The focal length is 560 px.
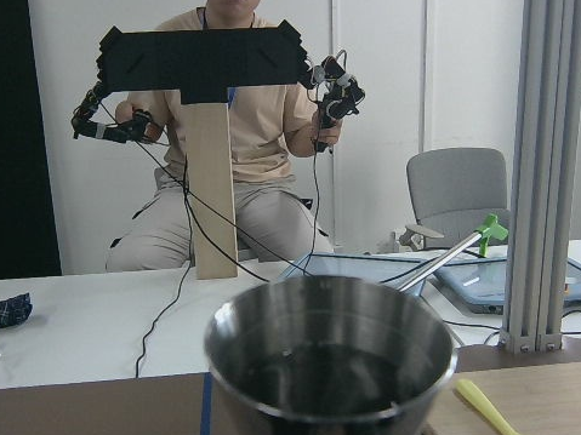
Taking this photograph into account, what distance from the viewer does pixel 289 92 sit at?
167.9cm

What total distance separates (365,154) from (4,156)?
155.8 centimetres

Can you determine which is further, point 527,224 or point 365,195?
point 365,195

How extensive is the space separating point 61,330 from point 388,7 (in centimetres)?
201.3

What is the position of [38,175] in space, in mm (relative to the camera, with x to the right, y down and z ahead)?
(-1050, -177, 2324)

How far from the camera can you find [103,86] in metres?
1.210

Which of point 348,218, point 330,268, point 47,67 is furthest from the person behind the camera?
point 348,218

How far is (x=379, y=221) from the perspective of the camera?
8.899 feet

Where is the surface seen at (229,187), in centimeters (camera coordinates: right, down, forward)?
(-13.5, -6.7, 124.8)

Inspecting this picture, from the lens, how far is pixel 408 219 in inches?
107.64

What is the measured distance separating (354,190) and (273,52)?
153.4cm

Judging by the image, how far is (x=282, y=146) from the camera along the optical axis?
5.742 feet

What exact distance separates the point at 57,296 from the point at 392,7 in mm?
1921

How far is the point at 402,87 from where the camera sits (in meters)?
2.571

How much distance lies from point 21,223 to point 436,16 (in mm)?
2013

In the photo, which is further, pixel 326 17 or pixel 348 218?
pixel 348 218

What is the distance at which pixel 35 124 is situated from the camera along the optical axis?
2281mm

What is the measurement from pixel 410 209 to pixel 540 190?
6.886ft

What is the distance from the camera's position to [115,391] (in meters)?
0.643

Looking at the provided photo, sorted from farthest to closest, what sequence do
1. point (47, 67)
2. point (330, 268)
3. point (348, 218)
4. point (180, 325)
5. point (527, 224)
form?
point (348, 218)
point (47, 67)
point (330, 268)
point (180, 325)
point (527, 224)

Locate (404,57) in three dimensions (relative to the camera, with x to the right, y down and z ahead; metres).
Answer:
(0.512, -0.720, 2.540)

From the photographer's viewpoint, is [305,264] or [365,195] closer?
[305,264]

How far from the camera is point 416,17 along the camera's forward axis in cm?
250.5
